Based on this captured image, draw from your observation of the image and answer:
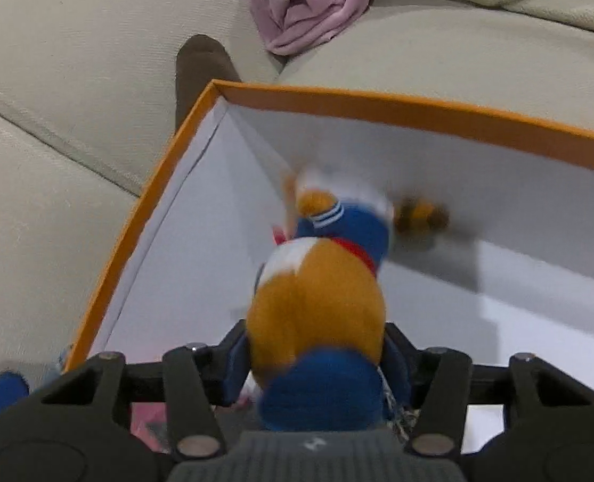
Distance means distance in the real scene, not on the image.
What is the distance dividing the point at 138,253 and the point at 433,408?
13.9cm

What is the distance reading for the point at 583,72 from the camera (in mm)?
185

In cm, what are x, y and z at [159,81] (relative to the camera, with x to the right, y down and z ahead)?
(-12.8, -14.5, 32.7)

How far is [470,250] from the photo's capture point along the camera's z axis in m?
0.192

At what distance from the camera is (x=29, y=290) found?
28.9 centimetres

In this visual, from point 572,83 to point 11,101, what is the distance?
0.420 metres

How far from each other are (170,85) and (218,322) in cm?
23.3

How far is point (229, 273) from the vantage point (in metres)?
0.210

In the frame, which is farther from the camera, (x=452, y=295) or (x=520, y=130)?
(x=452, y=295)

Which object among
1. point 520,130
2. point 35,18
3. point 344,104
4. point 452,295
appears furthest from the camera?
point 35,18

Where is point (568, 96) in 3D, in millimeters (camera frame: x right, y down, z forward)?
(164, -89, 188)

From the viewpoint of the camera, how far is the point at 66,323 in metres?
0.313

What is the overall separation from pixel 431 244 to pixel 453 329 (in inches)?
1.87

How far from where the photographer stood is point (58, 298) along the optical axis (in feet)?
1.010

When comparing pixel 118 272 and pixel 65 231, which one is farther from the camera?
pixel 65 231

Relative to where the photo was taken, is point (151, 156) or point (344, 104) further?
point (151, 156)

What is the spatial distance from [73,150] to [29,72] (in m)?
0.085

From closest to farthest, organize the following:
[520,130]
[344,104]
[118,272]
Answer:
[520,130] < [344,104] < [118,272]

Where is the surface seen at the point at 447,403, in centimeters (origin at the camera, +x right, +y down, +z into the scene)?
(2.8, 3.1, 6.7)

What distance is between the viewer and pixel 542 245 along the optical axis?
15.4 centimetres

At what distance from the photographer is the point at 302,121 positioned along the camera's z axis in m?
0.156

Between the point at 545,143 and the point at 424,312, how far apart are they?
122 millimetres

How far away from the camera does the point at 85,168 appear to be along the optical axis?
0.309 metres
